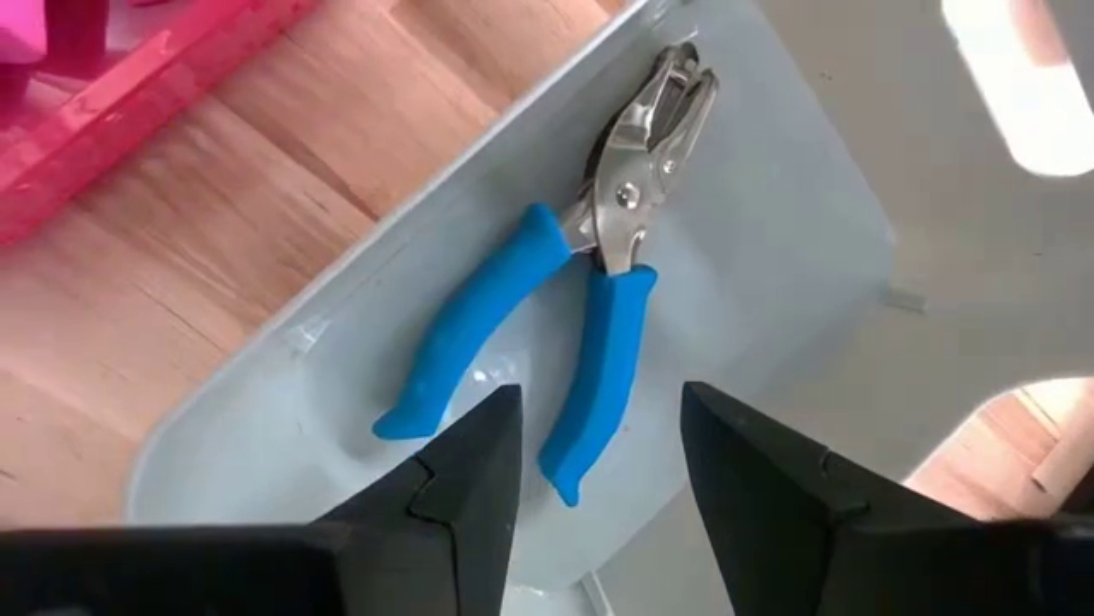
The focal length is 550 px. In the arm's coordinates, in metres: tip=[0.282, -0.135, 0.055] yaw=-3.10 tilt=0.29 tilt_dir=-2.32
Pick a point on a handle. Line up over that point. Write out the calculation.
Handle: pixel (590, 418)
Going straight down, the gripper lands at: (548, 338)
Gap right in the image ~ 0.009 m
Gap up in the image ~ -0.022 m
Image right, in the arm's axes = (cos(yaw), sin(yaw)) = (cos(-3.10), sin(-3.10)) = (-0.999, -0.042)
Image up, in the arm's axes = (-sin(yaw), cos(yaw)) = (0.042, -0.999)
Move = gap right * image right + gap up * image up = 0.009 * (-0.999, -0.042) + (-0.022) * (0.042, -0.999) = (-0.010, 0.022) m
New position = tip + move = (0.282, -0.135) + (-0.010, 0.022) = (0.272, -0.113) m
Distance to move = sqrt((-0.010)**2 + 0.022**2) = 0.024 m
Lined up before moving (within 0.02 m)? 0.024 >= 0.02, so no
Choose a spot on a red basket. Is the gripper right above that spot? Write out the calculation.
Red basket: pixel (115, 112)
Going straight down, the gripper lands at: (548, 338)
Gap right in the image ~ -0.096 m
Gap up in the image ~ 0.057 m
Image right, in the arm's axes = (cos(yaw), sin(yaw)) = (cos(-3.10), sin(-3.10)) = (-0.999, -0.042)
Image up, in the arm's axes = (-sin(yaw), cos(yaw)) = (0.042, -0.999)
Move = gap right * image right + gap up * image up = -0.096 * (-0.999, -0.042) + 0.057 * (0.042, -0.999) = (0.098, -0.053) m
New position = tip + move = (0.282, -0.135) + (0.098, -0.053) = (0.380, -0.188) m
Distance to move = sqrt(0.098**2 + (-0.053)**2) = 0.111 m
Lined up (within 0.02 m)? 0.111 >= 0.02, so no
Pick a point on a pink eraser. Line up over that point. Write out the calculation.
Pink eraser: pixel (17, 57)
Going straight down, the gripper lands at: (548, 338)
Gap right in the image ~ -0.120 m
Gap up in the image ~ 0.070 m
Image right, in the arm's axes = (cos(yaw), sin(yaw)) = (cos(-3.10), sin(-3.10)) = (-0.999, -0.042)
Image up, in the arm's axes = (-sin(yaw), cos(yaw)) = (0.042, -0.999)
Move = gap right * image right + gap up * image up = -0.120 * (-0.999, -0.042) + 0.070 * (0.042, -0.999) = (0.123, -0.065) m
New position = tip + move = (0.282, -0.135) + (0.123, -0.065) = (0.405, -0.200) m
Distance to move = sqrt(0.123**2 + (-0.065)**2) = 0.139 m
Lined up before moving (within 0.02 m)? 0.139 >= 0.02, so no
